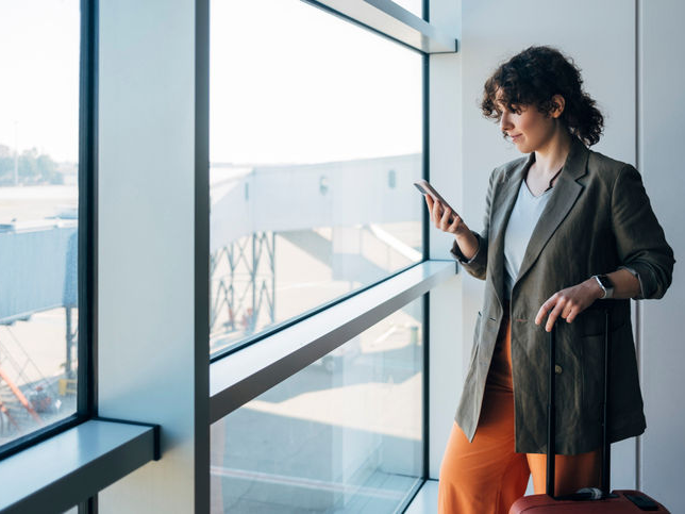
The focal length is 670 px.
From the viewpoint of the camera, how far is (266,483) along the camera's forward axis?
1.83m

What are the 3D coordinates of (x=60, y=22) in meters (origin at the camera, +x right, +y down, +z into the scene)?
(-0.50, -0.41, 1.18)

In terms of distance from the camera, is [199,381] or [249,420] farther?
[249,420]

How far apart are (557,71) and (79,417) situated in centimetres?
139

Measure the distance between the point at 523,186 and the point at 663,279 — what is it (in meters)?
0.45

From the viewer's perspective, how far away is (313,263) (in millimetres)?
2149

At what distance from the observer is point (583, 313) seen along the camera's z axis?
1645 millimetres

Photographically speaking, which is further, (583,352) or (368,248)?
(368,248)

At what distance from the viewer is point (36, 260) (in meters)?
1.14

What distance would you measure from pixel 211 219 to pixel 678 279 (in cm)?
200

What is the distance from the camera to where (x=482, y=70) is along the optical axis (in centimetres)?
297

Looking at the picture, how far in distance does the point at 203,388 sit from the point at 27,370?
0.29 m

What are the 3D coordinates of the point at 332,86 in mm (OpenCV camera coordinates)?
(-34, -565, 2211)

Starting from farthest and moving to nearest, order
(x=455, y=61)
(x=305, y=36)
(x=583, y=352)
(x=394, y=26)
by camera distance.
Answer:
(x=455, y=61) > (x=394, y=26) > (x=305, y=36) > (x=583, y=352)

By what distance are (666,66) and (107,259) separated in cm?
236

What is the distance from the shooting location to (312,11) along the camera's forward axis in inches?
81.6

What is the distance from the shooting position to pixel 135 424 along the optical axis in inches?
47.7

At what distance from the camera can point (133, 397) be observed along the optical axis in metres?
1.22

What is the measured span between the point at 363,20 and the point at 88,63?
1328 mm

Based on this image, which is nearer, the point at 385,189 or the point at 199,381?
the point at 199,381

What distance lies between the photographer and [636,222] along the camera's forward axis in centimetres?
161

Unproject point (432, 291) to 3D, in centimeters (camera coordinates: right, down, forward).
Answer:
(44, 16, 323)

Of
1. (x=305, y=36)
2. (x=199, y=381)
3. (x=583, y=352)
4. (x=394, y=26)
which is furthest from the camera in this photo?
(x=394, y=26)
